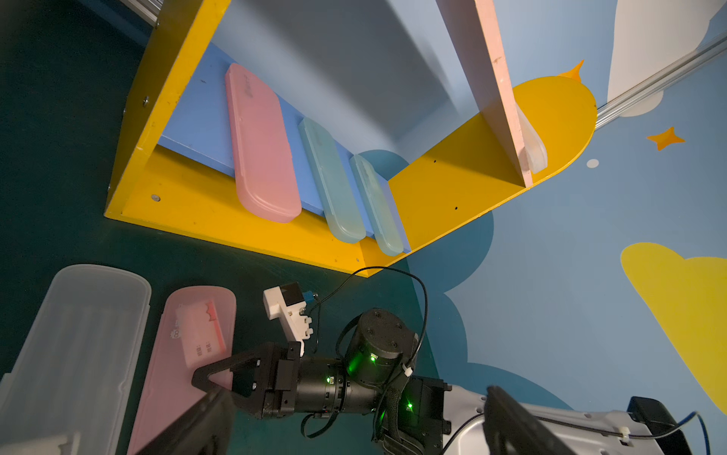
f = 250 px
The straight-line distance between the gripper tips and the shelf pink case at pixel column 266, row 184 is 0.24 metres.
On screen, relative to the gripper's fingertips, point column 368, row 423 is lower.
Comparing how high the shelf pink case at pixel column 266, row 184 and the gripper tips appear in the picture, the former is higher.
